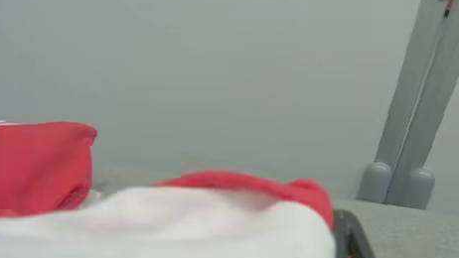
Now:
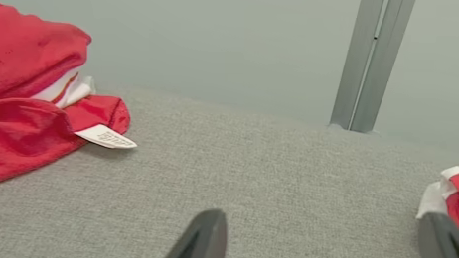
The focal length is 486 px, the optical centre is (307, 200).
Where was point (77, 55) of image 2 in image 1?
[80, 185]
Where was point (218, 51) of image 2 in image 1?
[244, 87]
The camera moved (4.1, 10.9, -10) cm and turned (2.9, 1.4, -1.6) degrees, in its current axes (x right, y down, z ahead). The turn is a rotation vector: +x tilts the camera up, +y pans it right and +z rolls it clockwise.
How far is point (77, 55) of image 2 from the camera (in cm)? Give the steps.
In image 1: (80, 185)
Lens distortion: small
Without the rotation = (80, 185) rotated by (-2.9, -1.4, 1.6) degrees = (66, 203)
Shift in y = 203 - 55 = 148 px
Pixels from centre = 203 - 200 = 3 px
Depth = (focal length · move down - pixels from centre · move ahead) / shift = (486 · 10.9 - 3 · (-10)) / 148 = (5297.4 - (-30)) / 148 = 5327.4 / 148 = 36.0 cm
